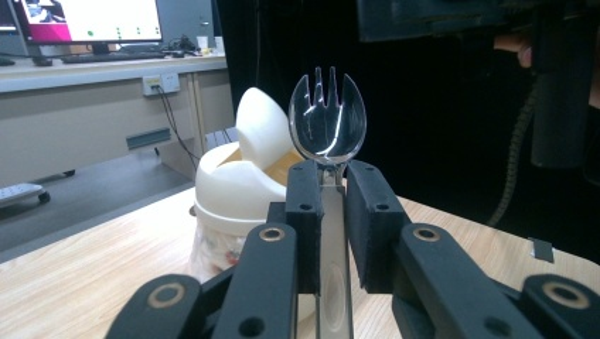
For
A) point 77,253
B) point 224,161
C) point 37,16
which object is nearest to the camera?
point 224,161

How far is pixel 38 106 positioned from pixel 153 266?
44.30 inches

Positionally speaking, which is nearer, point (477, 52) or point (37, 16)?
point (477, 52)

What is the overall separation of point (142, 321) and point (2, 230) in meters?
1.871

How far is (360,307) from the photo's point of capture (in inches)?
13.28

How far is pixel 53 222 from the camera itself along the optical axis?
4.680 ft

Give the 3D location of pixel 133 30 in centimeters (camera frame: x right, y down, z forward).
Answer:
(-86.1, -72.2, 157.5)

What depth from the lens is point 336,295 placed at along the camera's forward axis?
8.6 cm

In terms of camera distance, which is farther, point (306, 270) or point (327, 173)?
point (327, 173)

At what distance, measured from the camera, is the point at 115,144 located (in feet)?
4.496

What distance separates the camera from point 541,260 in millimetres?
407

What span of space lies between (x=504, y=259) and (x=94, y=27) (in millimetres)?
1819

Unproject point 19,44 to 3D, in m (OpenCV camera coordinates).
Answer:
(-1.251, -0.559, 1.359)

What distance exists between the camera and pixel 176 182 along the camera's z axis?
179.1 cm

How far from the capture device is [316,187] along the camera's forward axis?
8.7cm

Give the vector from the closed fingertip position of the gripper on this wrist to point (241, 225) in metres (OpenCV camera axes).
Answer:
(-0.057, 0.038, 0.136)

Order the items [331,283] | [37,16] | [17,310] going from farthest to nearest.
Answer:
[37,16], [17,310], [331,283]

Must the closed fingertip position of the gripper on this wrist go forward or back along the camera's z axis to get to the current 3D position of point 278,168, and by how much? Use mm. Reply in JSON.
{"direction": "forward", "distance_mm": 148}

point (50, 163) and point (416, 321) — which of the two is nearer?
point (416, 321)

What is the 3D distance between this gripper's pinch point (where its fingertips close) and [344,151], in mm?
16

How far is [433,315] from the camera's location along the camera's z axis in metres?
0.055

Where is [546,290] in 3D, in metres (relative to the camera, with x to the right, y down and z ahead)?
(0.045, 0.022, 0.056)

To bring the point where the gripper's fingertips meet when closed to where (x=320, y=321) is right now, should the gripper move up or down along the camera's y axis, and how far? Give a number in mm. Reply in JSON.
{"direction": "down", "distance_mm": 34}

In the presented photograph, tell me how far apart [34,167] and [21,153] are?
67 millimetres

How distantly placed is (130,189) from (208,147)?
48.8 centimetres

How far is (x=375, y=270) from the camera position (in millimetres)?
80

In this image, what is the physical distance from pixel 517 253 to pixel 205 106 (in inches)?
59.51
